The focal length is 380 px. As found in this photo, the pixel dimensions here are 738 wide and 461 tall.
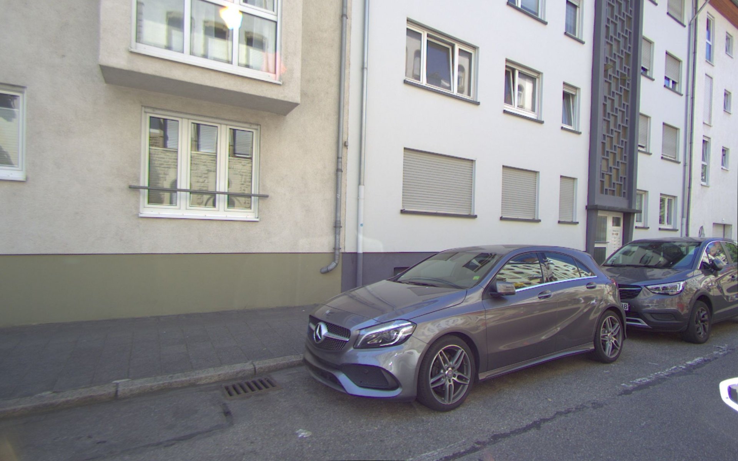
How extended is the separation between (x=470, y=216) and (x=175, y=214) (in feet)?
22.2

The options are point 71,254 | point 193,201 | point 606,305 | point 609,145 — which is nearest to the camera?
point 606,305

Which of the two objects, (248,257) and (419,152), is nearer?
(248,257)

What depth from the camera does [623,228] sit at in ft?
45.5

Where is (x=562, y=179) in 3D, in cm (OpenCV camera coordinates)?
(611, -166, 1210)

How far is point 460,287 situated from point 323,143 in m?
4.83

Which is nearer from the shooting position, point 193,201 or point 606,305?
point 606,305

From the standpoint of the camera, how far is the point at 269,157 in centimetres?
697

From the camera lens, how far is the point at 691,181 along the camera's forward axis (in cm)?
1747

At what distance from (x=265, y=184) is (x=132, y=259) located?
2425 mm

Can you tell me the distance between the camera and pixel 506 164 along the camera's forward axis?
1056cm

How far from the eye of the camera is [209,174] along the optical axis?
6.61 metres

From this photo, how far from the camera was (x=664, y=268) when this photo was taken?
5996mm

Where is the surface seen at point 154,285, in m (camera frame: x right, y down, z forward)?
(-3.52, 0.81, 6.14)

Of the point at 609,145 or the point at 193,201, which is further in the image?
the point at 609,145

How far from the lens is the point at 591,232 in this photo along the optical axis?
12568 mm

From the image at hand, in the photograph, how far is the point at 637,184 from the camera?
1464cm

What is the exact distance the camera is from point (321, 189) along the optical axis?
750cm

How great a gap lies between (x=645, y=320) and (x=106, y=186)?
329 inches

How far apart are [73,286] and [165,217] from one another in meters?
1.58

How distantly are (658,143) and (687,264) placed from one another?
12.4 m

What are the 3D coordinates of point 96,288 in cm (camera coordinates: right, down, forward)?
(-417, 81, 573)

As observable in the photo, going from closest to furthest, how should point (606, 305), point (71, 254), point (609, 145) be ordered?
point (606, 305) < point (71, 254) < point (609, 145)
